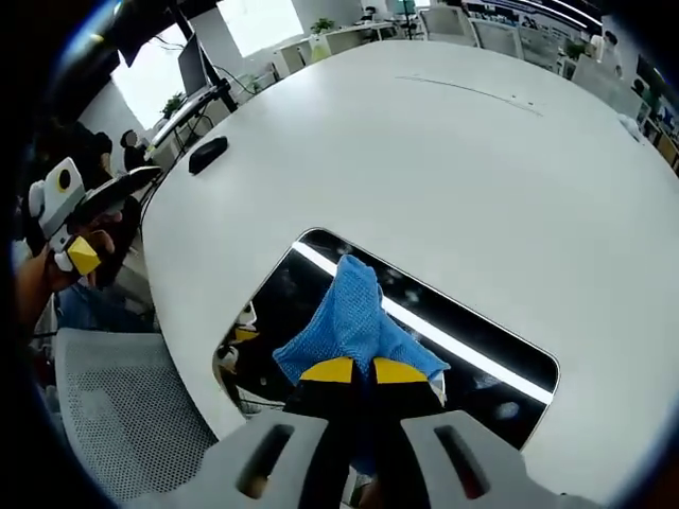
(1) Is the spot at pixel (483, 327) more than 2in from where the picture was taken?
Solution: Yes
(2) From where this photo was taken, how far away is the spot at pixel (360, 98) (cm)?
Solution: 31.5
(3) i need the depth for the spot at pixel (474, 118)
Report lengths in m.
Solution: 0.227
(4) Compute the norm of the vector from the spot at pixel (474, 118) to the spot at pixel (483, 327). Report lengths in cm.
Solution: 27.3
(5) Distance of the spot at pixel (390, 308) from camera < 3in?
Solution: No
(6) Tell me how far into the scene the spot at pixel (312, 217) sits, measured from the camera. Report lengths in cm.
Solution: 20.0
